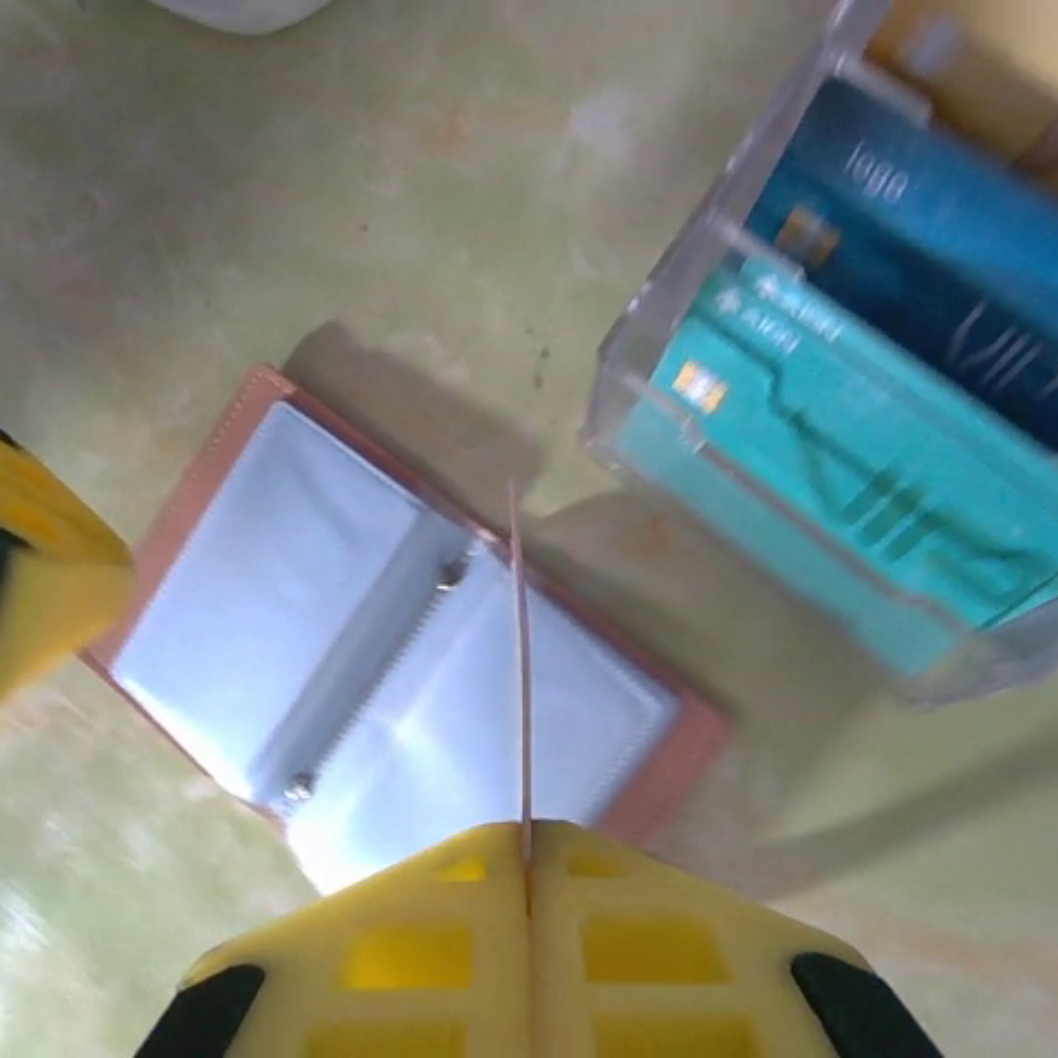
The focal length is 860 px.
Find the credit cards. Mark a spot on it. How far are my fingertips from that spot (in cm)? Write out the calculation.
Where the fingertips would meet: pixel (527, 866), depth ≈ 9.3 cm
Credit cards: pixel (880, 463), depth ≈ 16.7 cm
Forward = object depth - fingertip depth = 16.7 - 9.3 = 7.4 cm
Right of the fingertips ≈ 7.0 cm
Down from the fingertips ≈ -4.9 cm
Straight-line distance = sqrt(forward^2 + right^2 + down^2) = sqrt(7.4^2 + 7.0^2 + (-4.9)^2) = 11.3 cm
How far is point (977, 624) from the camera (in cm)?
17.3
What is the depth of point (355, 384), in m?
0.24
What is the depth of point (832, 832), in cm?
20.4
